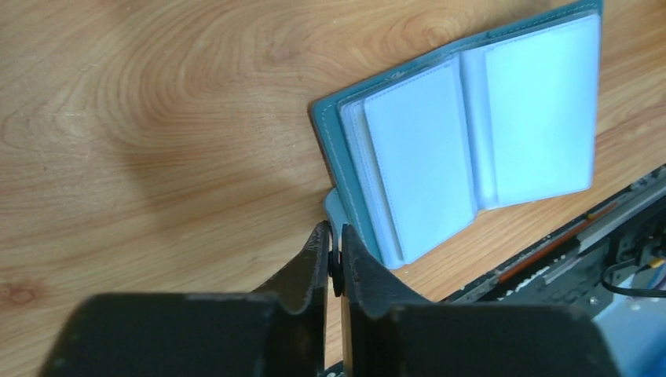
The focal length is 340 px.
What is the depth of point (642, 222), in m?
0.34
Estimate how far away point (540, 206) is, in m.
0.26
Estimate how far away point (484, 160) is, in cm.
19.0
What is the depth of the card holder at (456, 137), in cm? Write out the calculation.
Physical size ≈ 14.5 cm
Edge pixels: (329, 195), (597, 82)
Apparent size = √((597 − 329)² + (195 − 82)²) = 291 px
Distance = focal length × physical size / apparent size = 340 × 14.5 / 291 = 16.9 cm
